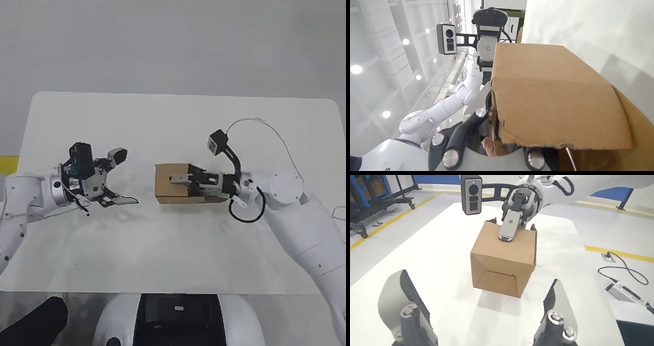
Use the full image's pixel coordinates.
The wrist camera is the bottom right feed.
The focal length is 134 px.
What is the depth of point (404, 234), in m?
1.63
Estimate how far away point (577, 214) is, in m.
2.18
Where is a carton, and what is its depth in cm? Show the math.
Pixel: (507, 249)
Edge pixels: (470, 253), (535, 265)
Span in pixels = sqrt((535 - 470)^2 + (265 - 253)^2) = 66 px
Real span ≈ 8.2 cm
Depth = focal length * real span / span in pixels = 134 * 8.2 / 66 = 16.6 cm
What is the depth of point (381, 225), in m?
1.82
